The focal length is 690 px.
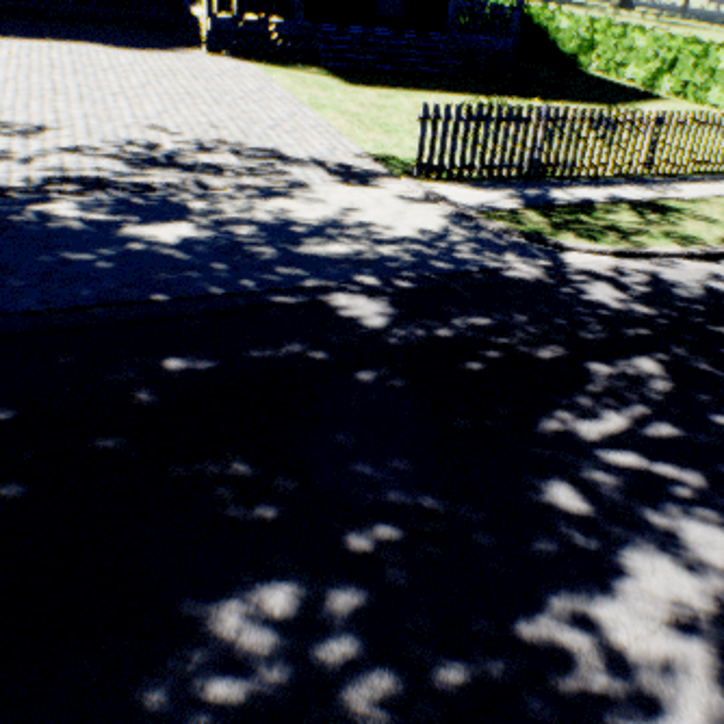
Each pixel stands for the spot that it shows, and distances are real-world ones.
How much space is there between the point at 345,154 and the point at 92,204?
4602 mm

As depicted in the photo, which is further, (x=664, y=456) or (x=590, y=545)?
(x=664, y=456)

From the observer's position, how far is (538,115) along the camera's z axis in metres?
11.0

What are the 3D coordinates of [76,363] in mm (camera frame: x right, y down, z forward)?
(-2269, -39, 6032)

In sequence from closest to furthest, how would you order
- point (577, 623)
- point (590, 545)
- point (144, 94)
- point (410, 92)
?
1. point (577, 623)
2. point (590, 545)
3. point (144, 94)
4. point (410, 92)

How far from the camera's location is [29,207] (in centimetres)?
876

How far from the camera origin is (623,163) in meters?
12.2

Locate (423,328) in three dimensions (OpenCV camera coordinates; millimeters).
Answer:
(643, -363, 6867)

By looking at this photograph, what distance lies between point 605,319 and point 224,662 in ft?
17.1

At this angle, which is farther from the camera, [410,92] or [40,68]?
[410,92]

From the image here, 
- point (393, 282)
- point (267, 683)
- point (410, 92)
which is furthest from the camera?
point (410, 92)

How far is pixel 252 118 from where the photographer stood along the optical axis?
536 inches

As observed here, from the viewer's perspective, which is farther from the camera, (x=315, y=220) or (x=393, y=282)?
(x=315, y=220)

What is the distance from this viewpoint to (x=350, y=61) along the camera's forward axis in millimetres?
20627

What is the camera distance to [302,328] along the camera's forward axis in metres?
6.72

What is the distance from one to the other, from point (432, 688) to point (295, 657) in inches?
28.5

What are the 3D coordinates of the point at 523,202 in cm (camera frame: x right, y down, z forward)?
(252, -249, 1028)

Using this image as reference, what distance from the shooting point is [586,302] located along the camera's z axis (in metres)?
7.66

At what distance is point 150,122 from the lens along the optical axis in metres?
12.6

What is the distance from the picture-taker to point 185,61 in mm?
18021

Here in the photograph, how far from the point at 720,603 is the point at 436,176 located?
820cm

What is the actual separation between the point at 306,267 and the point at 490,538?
4190 mm

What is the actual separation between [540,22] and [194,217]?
79.7 ft
